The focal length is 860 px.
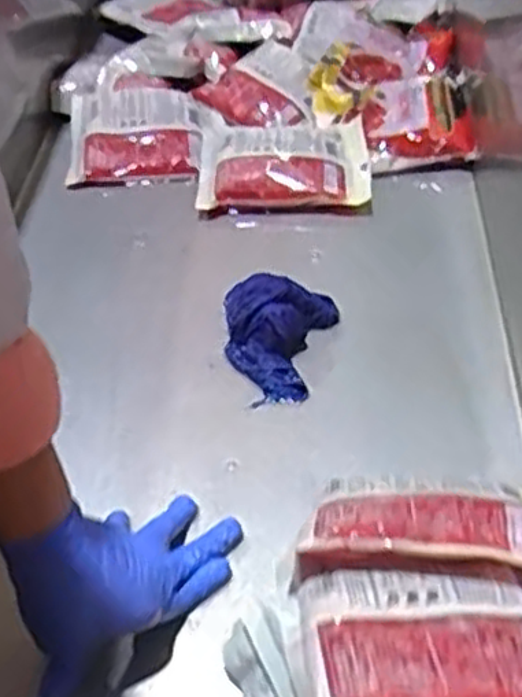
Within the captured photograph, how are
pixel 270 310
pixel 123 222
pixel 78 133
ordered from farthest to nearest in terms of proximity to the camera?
pixel 78 133 → pixel 123 222 → pixel 270 310

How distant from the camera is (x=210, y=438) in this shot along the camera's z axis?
646 millimetres

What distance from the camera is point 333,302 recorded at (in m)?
0.744

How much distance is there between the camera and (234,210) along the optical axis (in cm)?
84.9

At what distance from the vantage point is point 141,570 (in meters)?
0.502

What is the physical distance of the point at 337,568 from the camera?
471 mm

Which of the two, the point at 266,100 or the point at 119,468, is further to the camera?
the point at 266,100

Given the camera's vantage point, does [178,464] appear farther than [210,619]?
Yes

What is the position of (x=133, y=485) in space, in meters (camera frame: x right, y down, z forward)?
(-0.092, 0.098, 0.615)

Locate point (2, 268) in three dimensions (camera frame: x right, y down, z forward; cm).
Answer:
(-12.1, -3.7, 40.6)

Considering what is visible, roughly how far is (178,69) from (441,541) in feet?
2.457

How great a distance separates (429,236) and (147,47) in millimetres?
452

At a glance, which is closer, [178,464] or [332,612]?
[332,612]

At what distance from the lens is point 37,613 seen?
44.9 cm

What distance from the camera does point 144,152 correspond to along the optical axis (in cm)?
92.7

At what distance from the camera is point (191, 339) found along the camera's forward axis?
0.729 meters

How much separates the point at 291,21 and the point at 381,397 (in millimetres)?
586

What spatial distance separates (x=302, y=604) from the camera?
46.3 centimetres

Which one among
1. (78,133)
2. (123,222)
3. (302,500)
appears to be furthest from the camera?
(78,133)

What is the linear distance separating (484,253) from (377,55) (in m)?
0.341

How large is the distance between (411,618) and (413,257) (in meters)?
0.433

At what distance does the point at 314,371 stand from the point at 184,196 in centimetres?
27.4

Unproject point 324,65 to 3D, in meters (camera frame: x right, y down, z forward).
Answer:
(0.072, -0.323, 1.022)
